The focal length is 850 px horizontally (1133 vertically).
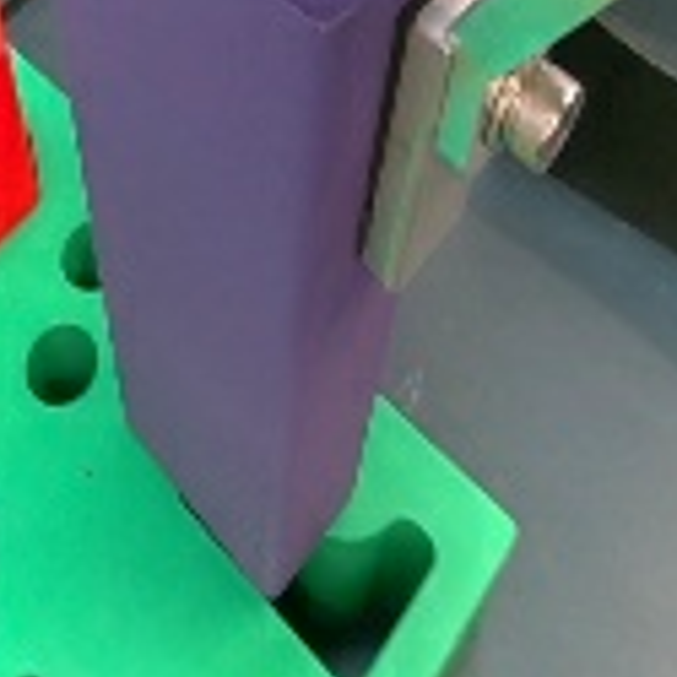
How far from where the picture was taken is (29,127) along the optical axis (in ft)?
0.921

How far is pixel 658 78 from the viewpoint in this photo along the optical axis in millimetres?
308

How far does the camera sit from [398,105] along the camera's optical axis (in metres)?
0.121

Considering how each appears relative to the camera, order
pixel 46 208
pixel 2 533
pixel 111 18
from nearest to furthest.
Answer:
pixel 111 18
pixel 2 533
pixel 46 208

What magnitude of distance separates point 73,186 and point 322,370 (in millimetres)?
145

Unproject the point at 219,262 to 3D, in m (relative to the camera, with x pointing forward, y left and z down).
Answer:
(0.149, 0.021, -0.010)

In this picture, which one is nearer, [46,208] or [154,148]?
[154,148]

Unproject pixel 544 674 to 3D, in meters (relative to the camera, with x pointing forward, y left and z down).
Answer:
(0.272, -0.060, 0.075)

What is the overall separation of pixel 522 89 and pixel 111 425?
0.159 metres

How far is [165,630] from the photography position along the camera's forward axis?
21.5 cm

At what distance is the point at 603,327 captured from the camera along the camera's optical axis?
0.328 metres

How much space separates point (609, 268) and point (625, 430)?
2.11 inches

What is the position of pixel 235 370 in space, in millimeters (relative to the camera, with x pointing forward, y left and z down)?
(168, 21, 5)

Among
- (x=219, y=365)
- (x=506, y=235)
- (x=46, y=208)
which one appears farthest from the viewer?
(x=506, y=235)

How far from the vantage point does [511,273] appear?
33.6cm

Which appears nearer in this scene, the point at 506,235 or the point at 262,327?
the point at 262,327

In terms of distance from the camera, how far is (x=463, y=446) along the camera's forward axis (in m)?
0.302

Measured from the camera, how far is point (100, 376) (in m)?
0.244

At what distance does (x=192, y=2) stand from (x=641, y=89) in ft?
0.782

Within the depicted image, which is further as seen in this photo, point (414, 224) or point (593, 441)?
point (593, 441)

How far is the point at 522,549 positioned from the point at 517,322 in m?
0.068

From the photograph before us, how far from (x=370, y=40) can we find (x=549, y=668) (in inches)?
7.97

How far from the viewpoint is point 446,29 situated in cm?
11.0
